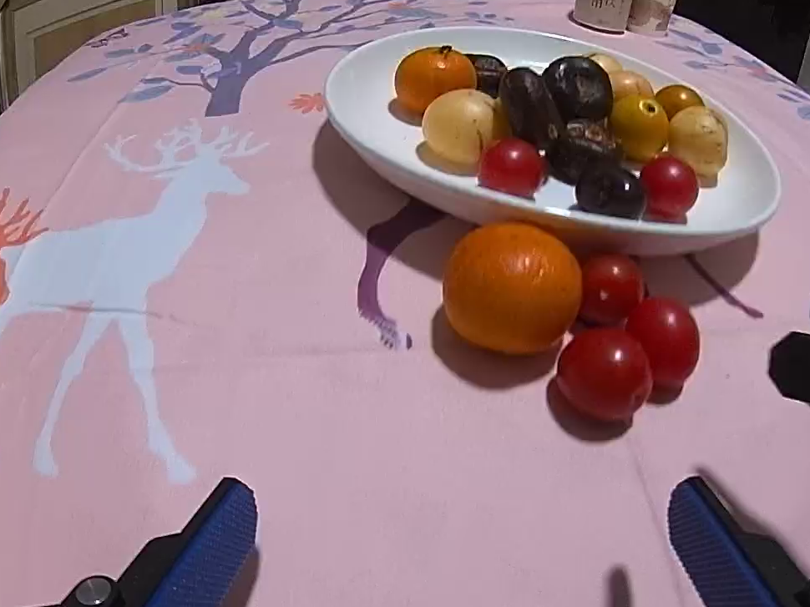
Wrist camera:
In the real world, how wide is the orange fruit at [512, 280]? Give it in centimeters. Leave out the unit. 4.5
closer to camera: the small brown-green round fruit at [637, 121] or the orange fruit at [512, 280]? orange fruit
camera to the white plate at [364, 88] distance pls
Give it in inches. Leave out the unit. 10.5
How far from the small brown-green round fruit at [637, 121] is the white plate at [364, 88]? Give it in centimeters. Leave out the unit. 15.4
